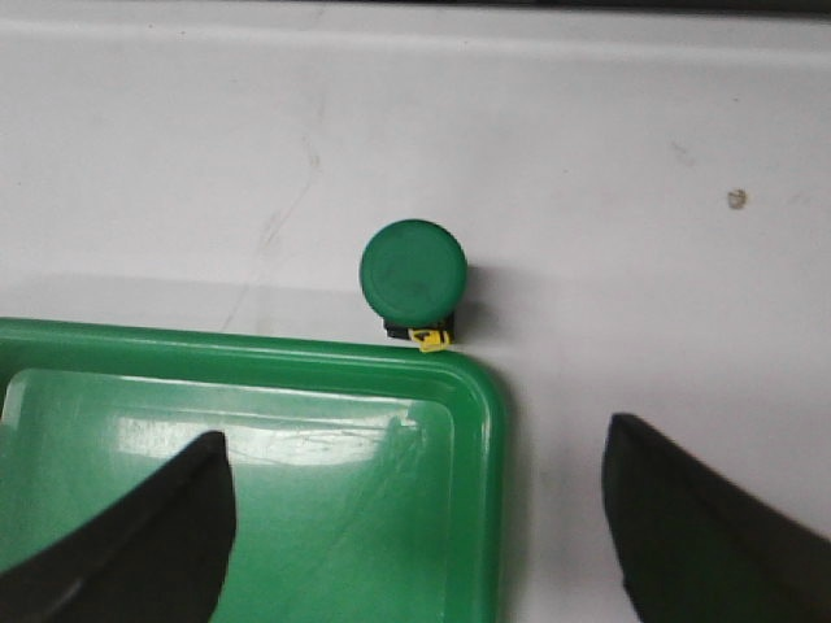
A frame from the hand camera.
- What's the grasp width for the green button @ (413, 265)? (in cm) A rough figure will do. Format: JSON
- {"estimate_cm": 4}
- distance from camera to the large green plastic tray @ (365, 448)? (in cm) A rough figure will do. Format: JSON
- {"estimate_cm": 29}
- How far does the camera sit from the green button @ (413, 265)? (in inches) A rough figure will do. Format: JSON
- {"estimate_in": 9}
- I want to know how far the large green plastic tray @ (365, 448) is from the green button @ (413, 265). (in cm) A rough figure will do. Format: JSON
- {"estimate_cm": 11}
